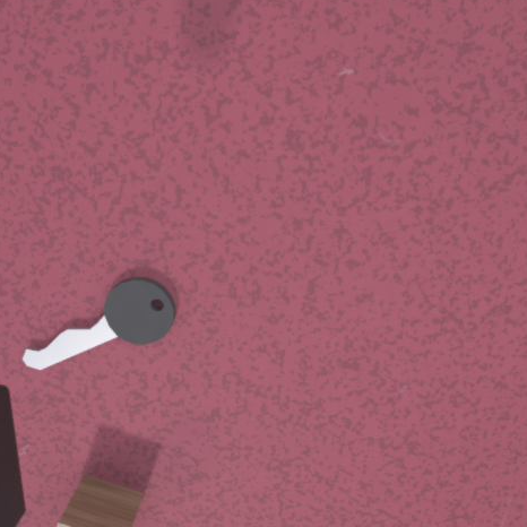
(1) From the wrist cam's point of view, where is the spot at pixel (278, 164) relative to the gripper's aim, horizontally and vertically?
A: left: 0.001 m, up: 0.044 m
B: left: 0.001 m, down: 0.044 m
Solution: A: left: 0.001 m, up: 0.044 m
(2) From the wrist cam's point of view, where is the spot at pixel (117, 141) relative to the gripper's aim, horizontally and vertically?
A: right: 0.046 m, up: 0.050 m
B: right: 0.046 m, down: 0.050 m
C: left: 0.046 m, up: 0.050 m
D: left: 0.046 m, down: 0.050 m
Solution: C: left: 0.046 m, up: 0.050 m
(3) What's the range from the camera to the spot at pixel (278, 164)?
A: 0.284 m
B: 0.149 m
Solution: B: 0.149 m
(4) For the next grasp on the key, shift left or shift right?
A: right
B: left
Solution: B: left
(5) how far sideways is the spot at pixel (126, 336) from the tool tip
A: left: 0.048 m
B: right: 0.048 m
Solution: A: left: 0.048 m
